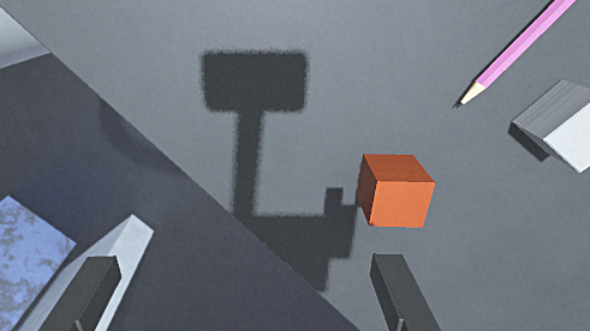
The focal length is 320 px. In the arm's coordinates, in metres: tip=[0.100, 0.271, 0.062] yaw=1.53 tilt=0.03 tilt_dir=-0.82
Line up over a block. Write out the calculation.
Block: at (574, 125)
Going straight down, the gripper lands at: (255, 157)
Error right in the picture: about 0.157 m
Error up in the picture: about 0.030 m
Picture right, in the arm's axes = (cos(yaw), sin(yaw)) = (cos(1.53), sin(1.53)) = (0.041, 0.999)
Picture up, in the arm's axes = (-sin(yaw), cos(yaw)) = (-0.999, 0.041)
Move = error right * picture right + error up * picture up = 0.157 * (0.041, 0.999) + 0.030 * (-0.999, 0.041) = (-0.024, 0.158) m
Goal = tip + move = (0.100, 0.271) + (-0.024, 0.158) = (0.076, 0.429) m
Length of the move = sqrt((-0.024)^2 + 0.158^2) = 0.160 m
Already lined up (within 0.02 m)? 0.160 >= 0.02, so no
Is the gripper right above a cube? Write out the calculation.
Cube: at (394, 190)
Going straight down, the gripper lands at: (255, 157)
Error right in the picture: about 0.074 m
Error up in the picture: about -0.004 m
Picture right, in the arm's axes = (cos(yaw), sin(yaw)) = (cos(1.53), sin(1.53)) = (0.041, 0.999)
Picture up, in the arm's axes = (-sin(yaw), cos(yaw)) = (-0.999, 0.041)
Move = error right * picture right + error up * picture up = 0.074 * (0.041, 0.999) + (-0.004) * (-0.999, 0.041) = (0.007, 0.074) m
Goal = tip + move = (0.100, 0.271) + (0.007, 0.074) = (0.107, 0.345) m
Length of the move = sqrt(0.007^2 + 0.074^2) = 0.074 m
Lined up (within 0.02 m)? 0.074 >= 0.02, so no
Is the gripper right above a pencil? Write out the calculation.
Pencil: at (561, 4)
Going straight down, the gripper lands at: (255, 157)
Error right in the picture: about 0.145 m
Error up in the picture: about 0.084 m
Picture right, in the arm's axes = (cos(yaw), sin(yaw)) = (cos(1.53), sin(1.53)) = (0.041, 0.999)
Picture up, in the arm's axes = (-sin(yaw), cos(yaw)) = (-0.999, 0.041)
Move = error right * picture right + error up * picture up = 0.145 * (0.041, 0.999) + 0.084 * (-0.999, 0.041) = (-0.078, 0.148) m
Goal = tip + move = (0.100, 0.271) + (-0.078, 0.148) = (0.022, 0.419) m
Length of the move = sqrt((-0.078)^2 + 0.148^2) = 0.167 m
Lined up (within 0.02 m)? 0.167 >= 0.02, so no
